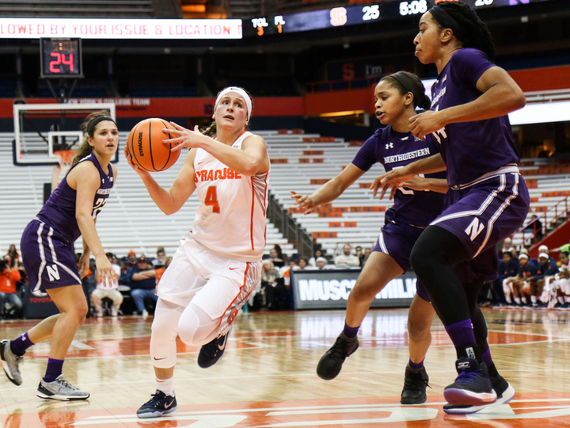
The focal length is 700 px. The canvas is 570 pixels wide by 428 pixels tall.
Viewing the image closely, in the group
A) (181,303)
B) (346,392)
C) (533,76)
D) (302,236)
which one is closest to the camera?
(181,303)

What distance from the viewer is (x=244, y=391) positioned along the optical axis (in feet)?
16.1

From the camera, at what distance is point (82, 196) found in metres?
4.89

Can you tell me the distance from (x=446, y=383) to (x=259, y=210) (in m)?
2.03

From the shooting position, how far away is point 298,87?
101 feet

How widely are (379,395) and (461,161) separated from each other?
1.77m

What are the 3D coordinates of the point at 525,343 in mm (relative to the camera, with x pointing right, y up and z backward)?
(2721, -1466, -7953)

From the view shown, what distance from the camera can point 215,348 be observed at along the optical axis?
13.6 feet

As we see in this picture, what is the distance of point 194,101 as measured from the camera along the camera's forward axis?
2805 centimetres

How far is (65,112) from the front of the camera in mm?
16302

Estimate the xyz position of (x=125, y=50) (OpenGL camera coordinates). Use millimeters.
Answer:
(-6233, 6388, -27259)

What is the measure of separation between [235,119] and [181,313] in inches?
46.2

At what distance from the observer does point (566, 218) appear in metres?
21.0

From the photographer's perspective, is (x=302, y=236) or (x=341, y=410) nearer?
(x=341, y=410)

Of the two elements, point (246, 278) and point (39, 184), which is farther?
point (39, 184)

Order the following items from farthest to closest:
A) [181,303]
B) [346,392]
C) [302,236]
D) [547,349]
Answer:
[302,236] > [547,349] > [346,392] > [181,303]

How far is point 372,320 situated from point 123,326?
420 centimetres

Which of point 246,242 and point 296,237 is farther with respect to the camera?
point 296,237

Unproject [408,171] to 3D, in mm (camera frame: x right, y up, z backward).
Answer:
(687, 235, -3885)

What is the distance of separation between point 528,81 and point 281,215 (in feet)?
35.3

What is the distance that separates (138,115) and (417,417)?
25391 millimetres

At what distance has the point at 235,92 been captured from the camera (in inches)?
161

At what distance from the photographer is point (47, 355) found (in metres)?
7.69
